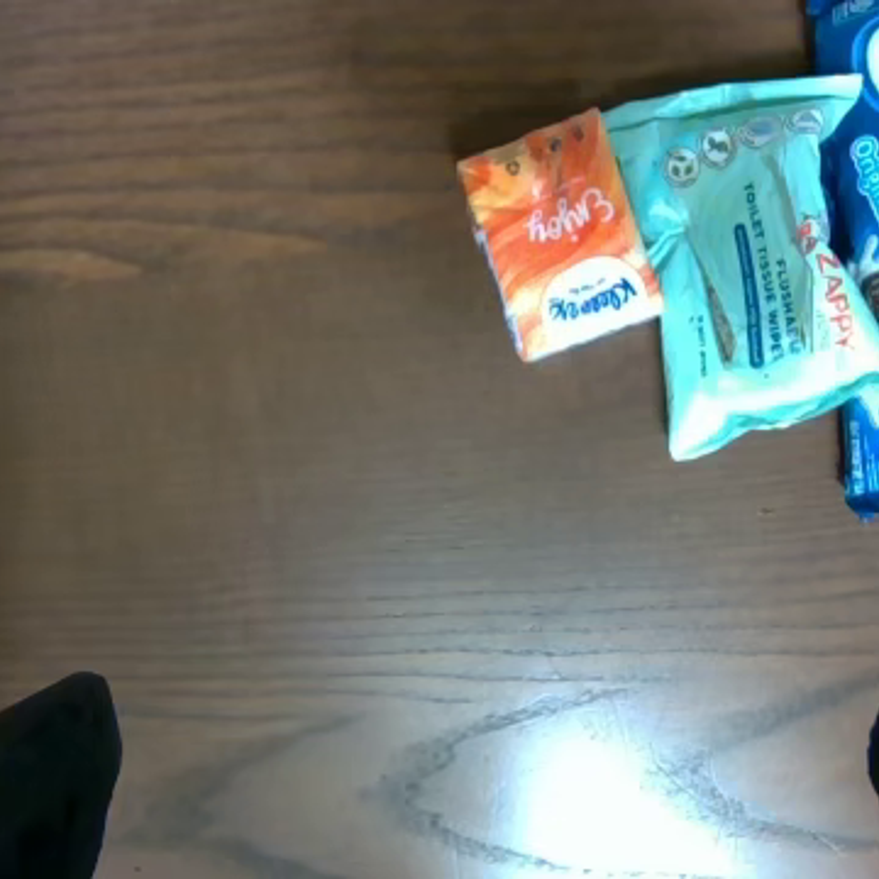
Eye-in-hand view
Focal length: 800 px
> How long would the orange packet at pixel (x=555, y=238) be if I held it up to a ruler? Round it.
7cm
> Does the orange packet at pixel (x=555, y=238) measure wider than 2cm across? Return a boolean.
true
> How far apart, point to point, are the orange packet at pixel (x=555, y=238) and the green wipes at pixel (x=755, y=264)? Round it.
7cm
